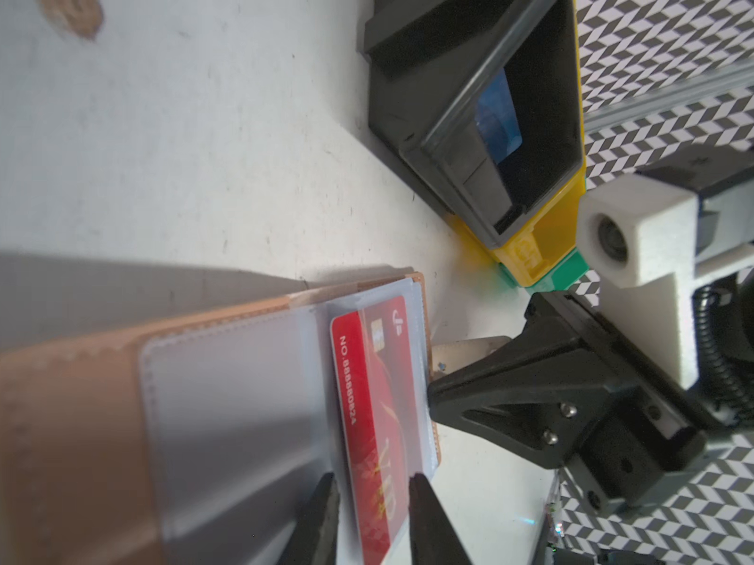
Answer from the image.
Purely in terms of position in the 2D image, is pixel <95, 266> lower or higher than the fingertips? higher
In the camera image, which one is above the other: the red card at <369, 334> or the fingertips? the red card at <369, 334>
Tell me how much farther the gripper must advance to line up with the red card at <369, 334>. 3.9 cm
